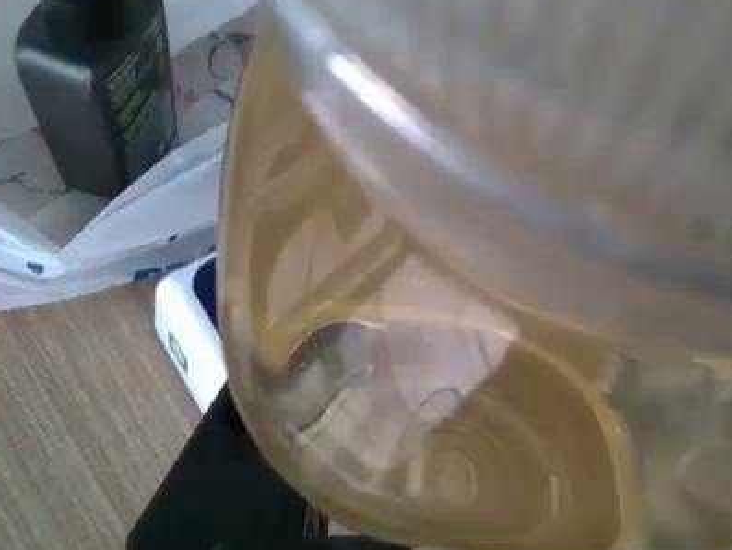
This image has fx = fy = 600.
Query: point 141,349 further than 8.2in from cam
Result: yes
Query: please estimate depth for point 115,447
Answer in inches. Reply in plain English.
Result: Looks like 11.0in.
Query: How far off is point 8,375 from whoever took this picture? Answer in inches. Reply in plain English.
Result: Point 8,375 sits about 11.1in away.
Query: Let me know the depth of point 52,547. Answer in inches. Reply in plain English.
Result: Maybe 10.1in.
Query: how far is point 6,141 from point 141,349 in real life
Answer in inches. Reply in plain English.
Result: Approximately 5.2in.
Query: Estimate the true distance between point 8,519 and point 52,547. Answer in inches. Reply in plain English.
Result: ~0.8in
Query: what's the real distance point 8,375 to point 115,447
Answer in inches. Reply in plain English.
Result: Roughly 2.2in in a straight line.
